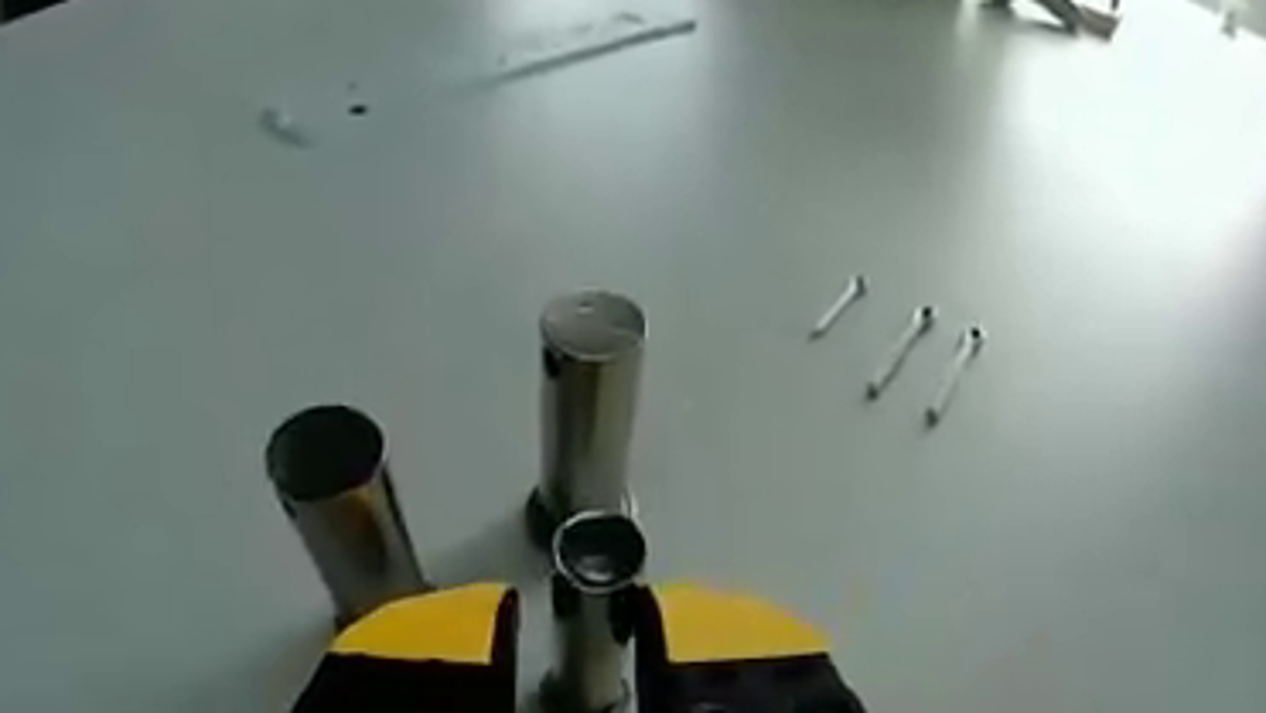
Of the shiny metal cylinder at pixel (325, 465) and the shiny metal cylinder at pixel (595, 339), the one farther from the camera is the shiny metal cylinder at pixel (595, 339).
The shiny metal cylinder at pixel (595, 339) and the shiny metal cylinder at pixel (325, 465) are 5.2 centimeters apart.
